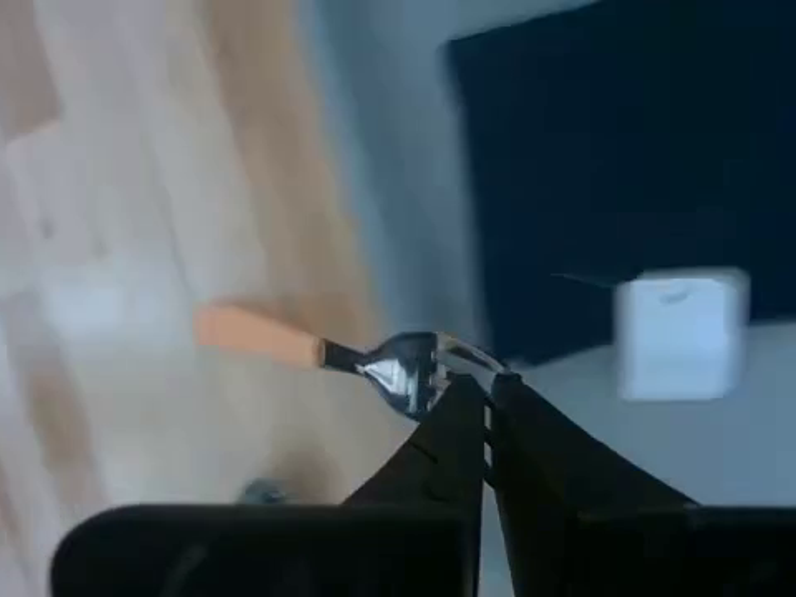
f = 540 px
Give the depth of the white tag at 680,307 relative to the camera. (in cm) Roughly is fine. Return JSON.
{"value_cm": 18}

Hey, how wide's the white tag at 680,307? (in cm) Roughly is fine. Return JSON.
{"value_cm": 4}

